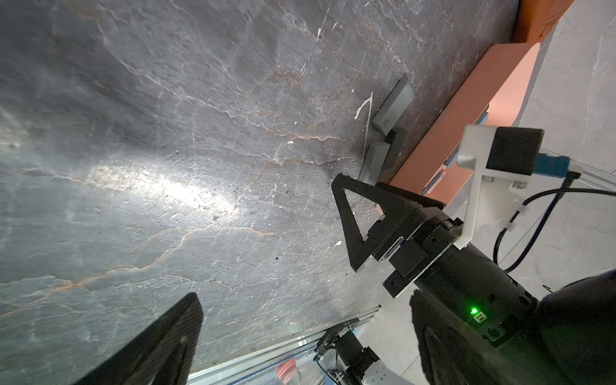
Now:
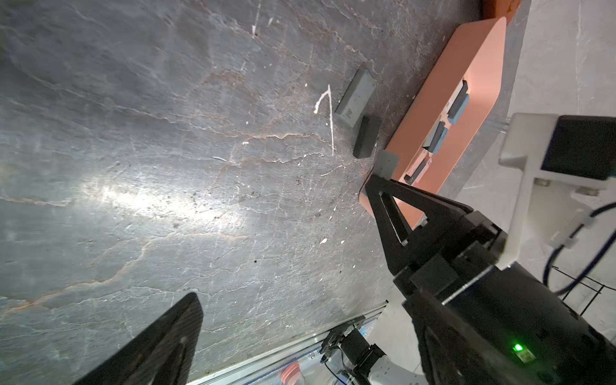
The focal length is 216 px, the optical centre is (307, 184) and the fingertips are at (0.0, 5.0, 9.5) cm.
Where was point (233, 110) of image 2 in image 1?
[286, 109]
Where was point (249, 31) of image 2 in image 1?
[314, 33]
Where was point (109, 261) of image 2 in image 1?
[151, 248]
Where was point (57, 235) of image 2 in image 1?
[110, 219]
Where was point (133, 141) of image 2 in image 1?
[194, 132]
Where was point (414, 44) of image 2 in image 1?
[450, 60]
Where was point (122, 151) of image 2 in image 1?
[183, 141]
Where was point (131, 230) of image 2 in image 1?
[176, 219]
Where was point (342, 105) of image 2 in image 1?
[381, 114]
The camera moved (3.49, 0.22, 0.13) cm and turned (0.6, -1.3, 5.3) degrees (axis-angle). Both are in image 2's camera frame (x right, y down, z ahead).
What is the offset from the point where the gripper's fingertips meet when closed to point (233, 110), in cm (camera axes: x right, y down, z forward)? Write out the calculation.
Match in image 1: (286, 109)
Lens distortion: small
Corrected for the turn = (286, 109) rotated by (-0.6, 1.3, -5.3) degrees = (284, 114)
Shift in x = 284 - 233 = 51 px
Pixels from centre = 284 - 307 = -23 px
Depth = (focal length · move right - pixels from centre · move ahead) / shift = (216 · 3.49 - (-23) · 0.13) / 51 = (753.84 - (-2.99)) / 51 = 756.83 / 51 = 14.8 cm
Right of the camera ≈ -5.0 cm
Down from the camera ≈ -4.7 cm
Offset = (right, down, depth) - fingertips = (-5.0, -4.7, 14.8) - (0.0, 5.0, 9.5) = (-5.0, -9.7, 5.3) cm
Is that point where the fingertips would close? no
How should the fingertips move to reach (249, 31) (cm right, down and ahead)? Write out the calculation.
Match in image 1: (314, 33)
Lens distortion: small
Corrected for the turn = (314, 33) rotated by (-0.6, 1.3, -5.3) degrees = (305, 36)
Shift in x = 305 - 249 = 56 px
Pixels from centre = 305 - 307 = -2 px
Depth = (focal length · move right - pixels from centre · move ahead) / shift = (216 · 3.49 - (-2) · 0.13) / 56 = (753.84 - (-0.26)) / 56 = 754.1 / 56 = 13.5 cm
Right of the camera ≈ -3.6 cm
Down from the camera ≈ -9.0 cm
Offset = (right, down, depth) - fingertips = (-3.6, -9.0, 13.5) - (0.0, 5.0, 9.5) = (-3.6, -14.0, 4.0) cm
Is that point where the fingertips would close? no
